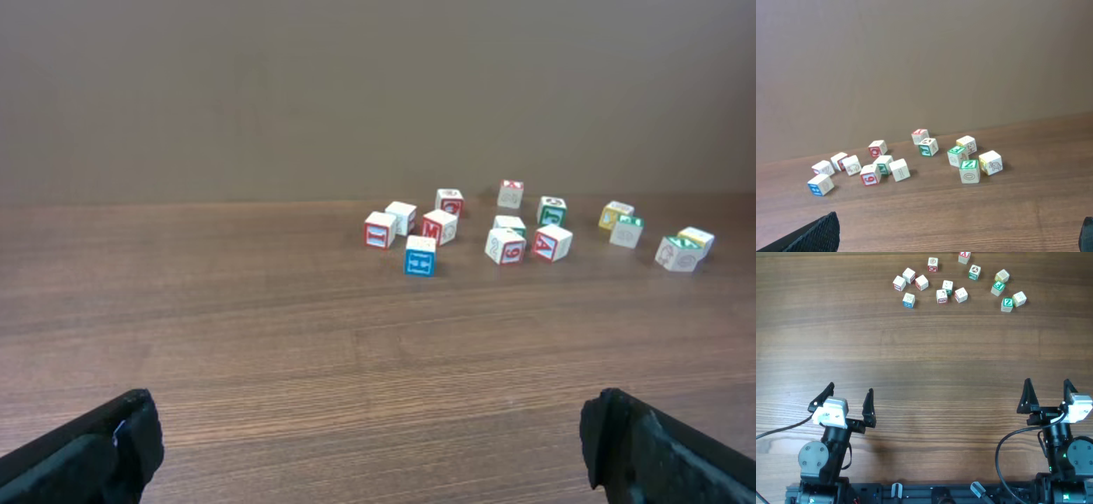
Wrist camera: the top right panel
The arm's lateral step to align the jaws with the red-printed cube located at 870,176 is 17.7 centimeters left.
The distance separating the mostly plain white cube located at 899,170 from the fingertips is 40.1 centimeters.
